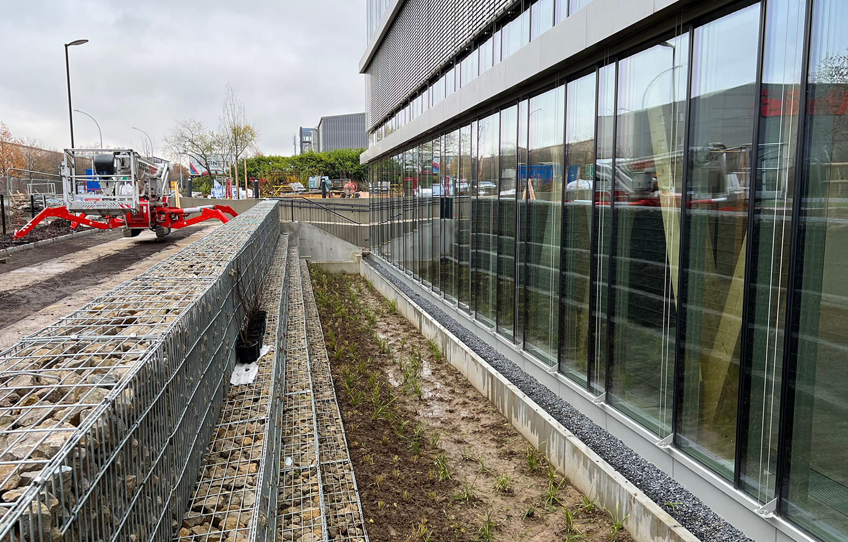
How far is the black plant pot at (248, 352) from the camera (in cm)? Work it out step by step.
Endpoints: (248, 339), (248, 363)
True size ≈ 25.1 cm
Size in the image = 363 - 339 = 24 px
Focal length ≈ 590 px
Depth = focal length × true size / size in the image = 590 × 25.1 / 24 = 617.0 cm
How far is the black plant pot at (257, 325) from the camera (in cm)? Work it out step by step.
Endpoints: (262, 310), (254, 335)
True size ≈ 31.1 cm
Size in the image = √((262 - 254)² + (335 - 310)²) = 26 px
Depth = focal length × true size / size in the image = 590 × 31.1 / 26 = 705.7 cm
